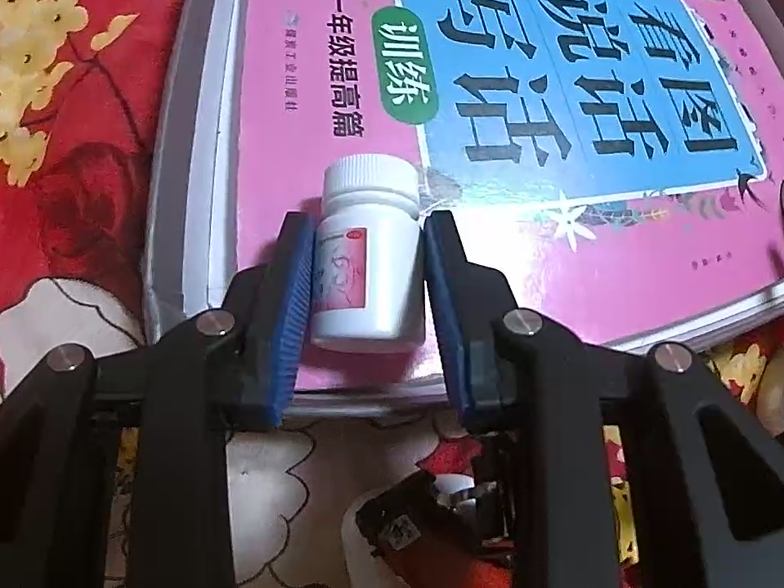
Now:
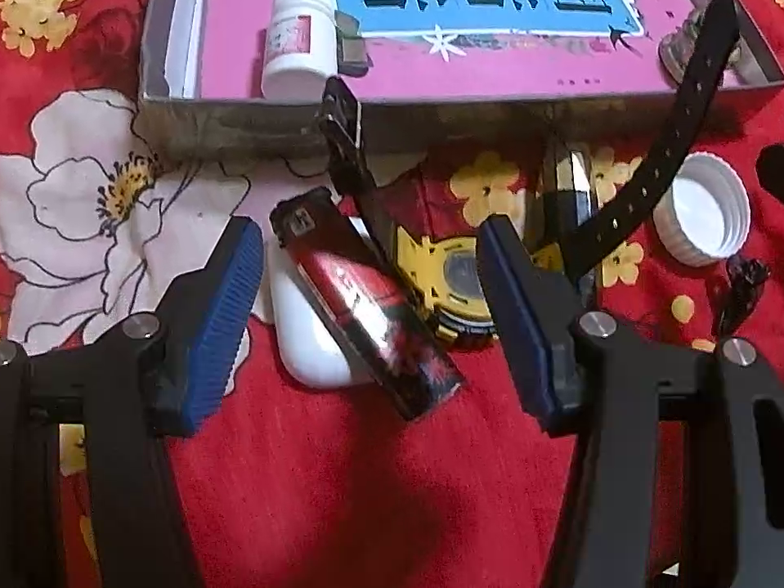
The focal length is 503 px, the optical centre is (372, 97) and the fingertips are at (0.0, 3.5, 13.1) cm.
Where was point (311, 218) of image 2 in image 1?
[415, 526]
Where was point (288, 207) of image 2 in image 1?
[385, 511]
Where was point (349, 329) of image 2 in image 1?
out of view
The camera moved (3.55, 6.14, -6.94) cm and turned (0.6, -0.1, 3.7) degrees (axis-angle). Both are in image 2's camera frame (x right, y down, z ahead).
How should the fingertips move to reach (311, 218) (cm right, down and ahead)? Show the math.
Match in image 1: (415, 526)
Lens distortion: too large to triangulate
Estimated depth ≈ 15.2 cm
Right of the camera ≈ -1.9 cm
Down from the camera ≈ 3.8 cm
Offset = (right, down, depth) - fingertips = (-1.9, 3.8, 15.2) - (0.0, 3.5, 13.1) = (-1.9, 0.3, 2.1) cm
Between the fingers? no
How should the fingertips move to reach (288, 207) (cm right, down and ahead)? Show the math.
Match in image 1: (385, 511)
Lens distortion: too large to triangulate
Estimated depth ≈ 15.3 cm
Right of the camera = (x - centre x) · depth / focal length = (288 - 372) · 15.3 / 503 = -2.6 cm
Down from the camera = (y - centre y) · depth / focal length = (207 - 97) · 15.3 / 503 = 3.3 cm
Offset = (right, down, depth) - fingertips = (-2.6, 3.3, 15.3) - (0.0, 3.5, 13.1) = (-2.6, -0.2, 2.2) cm
Between the fingers? no
